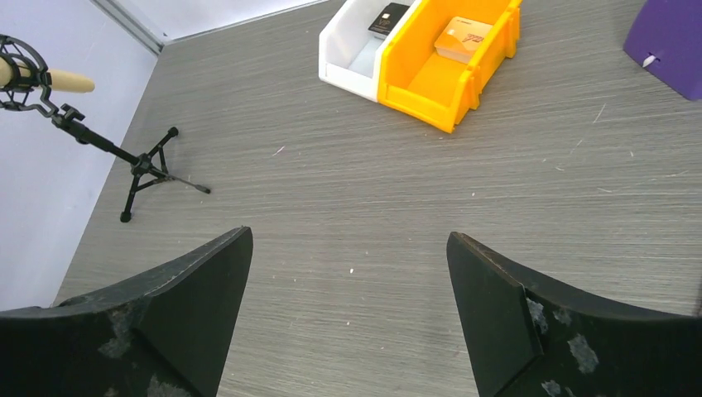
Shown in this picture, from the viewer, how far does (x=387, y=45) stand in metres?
0.456

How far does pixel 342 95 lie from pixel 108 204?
1.663 ft

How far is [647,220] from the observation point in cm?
34.5

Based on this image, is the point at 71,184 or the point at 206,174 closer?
the point at 206,174

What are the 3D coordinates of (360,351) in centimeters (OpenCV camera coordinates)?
(0.8, 17.1, 40.2)

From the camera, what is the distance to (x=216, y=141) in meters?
0.639

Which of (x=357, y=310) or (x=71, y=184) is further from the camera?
(x=71, y=184)

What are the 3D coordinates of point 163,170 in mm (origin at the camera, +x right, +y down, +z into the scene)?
(-334, -51, 628)

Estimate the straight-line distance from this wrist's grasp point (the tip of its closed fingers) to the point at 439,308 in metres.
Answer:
0.276

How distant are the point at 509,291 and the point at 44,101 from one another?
2.039ft

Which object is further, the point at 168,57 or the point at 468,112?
the point at 168,57

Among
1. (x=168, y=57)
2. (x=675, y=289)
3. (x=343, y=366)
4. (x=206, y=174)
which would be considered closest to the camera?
(x=675, y=289)

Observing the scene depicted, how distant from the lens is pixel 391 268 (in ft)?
1.395

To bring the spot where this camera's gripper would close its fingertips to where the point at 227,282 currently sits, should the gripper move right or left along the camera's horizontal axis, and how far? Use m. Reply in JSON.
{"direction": "left", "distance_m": 0.041}

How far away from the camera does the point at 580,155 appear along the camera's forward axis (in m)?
0.392

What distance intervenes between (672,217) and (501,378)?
14.18 inches

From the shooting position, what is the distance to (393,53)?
0.459m

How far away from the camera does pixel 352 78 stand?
1.680 feet

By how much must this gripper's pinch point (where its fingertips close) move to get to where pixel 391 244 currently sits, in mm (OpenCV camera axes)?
(49, 38, 288)

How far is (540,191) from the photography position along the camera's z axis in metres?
0.394

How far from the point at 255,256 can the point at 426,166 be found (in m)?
0.268

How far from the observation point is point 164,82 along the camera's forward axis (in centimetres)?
79.4

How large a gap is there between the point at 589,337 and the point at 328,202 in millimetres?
443

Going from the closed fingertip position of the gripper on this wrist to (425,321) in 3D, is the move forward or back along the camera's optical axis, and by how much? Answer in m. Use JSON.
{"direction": "forward", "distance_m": 0.238}

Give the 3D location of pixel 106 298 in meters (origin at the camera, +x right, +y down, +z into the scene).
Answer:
(-0.055, 0.022, 0.078)

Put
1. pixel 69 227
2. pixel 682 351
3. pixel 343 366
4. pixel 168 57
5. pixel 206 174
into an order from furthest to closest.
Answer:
pixel 168 57 → pixel 69 227 → pixel 206 174 → pixel 343 366 → pixel 682 351

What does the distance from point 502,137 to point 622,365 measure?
1.369 ft
